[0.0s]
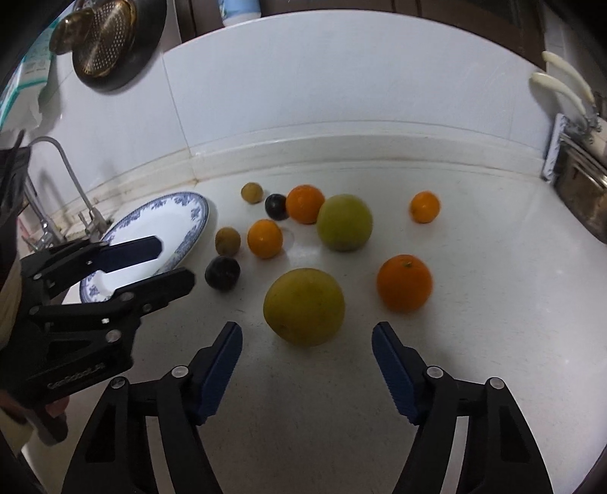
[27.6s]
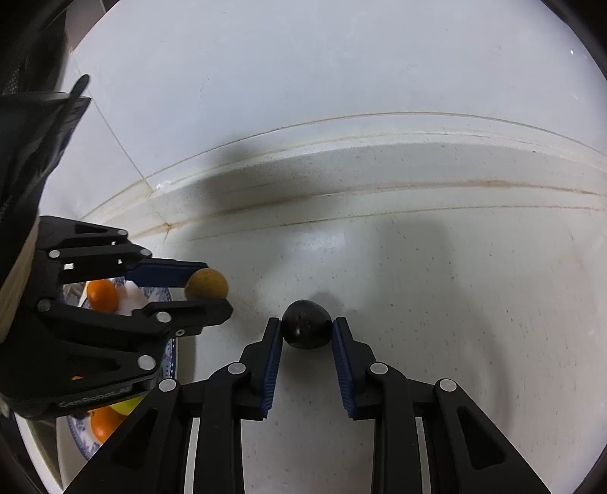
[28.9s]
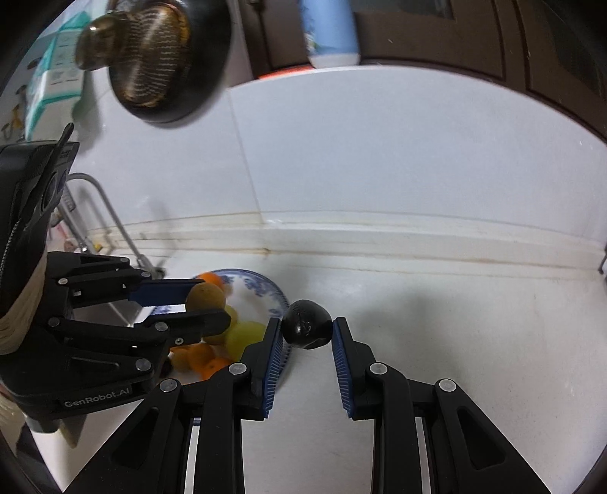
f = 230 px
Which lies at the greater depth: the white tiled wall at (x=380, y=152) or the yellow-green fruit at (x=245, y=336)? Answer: Checking the white tiled wall at (x=380, y=152) against the yellow-green fruit at (x=245, y=336), the farther from the camera turns out to be the white tiled wall.
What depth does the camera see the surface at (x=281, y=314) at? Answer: From the viewpoint of this photo, the surface at (x=281, y=314) is 10.2 inches away.
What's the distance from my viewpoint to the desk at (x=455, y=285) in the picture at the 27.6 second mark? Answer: The range from the camera to the desk at (x=455, y=285) in the picture at the 27.6 second mark is 4.9 inches.
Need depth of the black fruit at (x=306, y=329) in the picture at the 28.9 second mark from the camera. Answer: Looking through the camera, the black fruit at (x=306, y=329) in the picture at the 28.9 second mark is about 4.2 inches away.
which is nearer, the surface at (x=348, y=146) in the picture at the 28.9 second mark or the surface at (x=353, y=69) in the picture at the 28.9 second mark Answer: In the comparison between the surface at (x=348, y=146) in the picture at the 28.9 second mark and the surface at (x=353, y=69) in the picture at the 28.9 second mark, the closer to the camera is the surface at (x=353, y=69) in the picture at the 28.9 second mark.
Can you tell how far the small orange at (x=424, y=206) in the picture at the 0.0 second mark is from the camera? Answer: The scene depth at the small orange at (x=424, y=206) in the picture at the 0.0 second mark is 8.1 inches.
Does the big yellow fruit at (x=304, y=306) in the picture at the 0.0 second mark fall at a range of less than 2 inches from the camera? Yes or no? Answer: No.
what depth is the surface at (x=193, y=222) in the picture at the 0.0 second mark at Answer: Looking through the camera, the surface at (x=193, y=222) in the picture at the 0.0 second mark is about 9.9 inches away.
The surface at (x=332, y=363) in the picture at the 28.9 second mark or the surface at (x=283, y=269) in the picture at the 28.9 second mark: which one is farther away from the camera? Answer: As for the surface at (x=332, y=363) in the picture at the 28.9 second mark and the surface at (x=283, y=269) in the picture at the 28.9 second mark, the farther away is the surface at (x=283, y=269) in the picture at the 28.9 second mark.
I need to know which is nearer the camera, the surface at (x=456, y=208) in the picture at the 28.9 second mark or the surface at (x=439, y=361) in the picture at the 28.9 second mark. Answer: Looking at the surface at (x=456, y=208) in the picture at the 28.9 second mark and the surface at (x=439, y=361) in the picture at the 28.9 second mark, what sits nearer the lens is the surface at (x=439, y=361) in the picture at the 28.9 second mark.
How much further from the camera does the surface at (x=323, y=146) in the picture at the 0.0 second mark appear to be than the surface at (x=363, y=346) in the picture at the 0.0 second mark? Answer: From the camera, the surface at (x=323, y=146) in the picture at the 0.0 second mark is more distant than the surface at (x=363, y=346) in the picture at the 0.0 second mark by 6.9 inches.
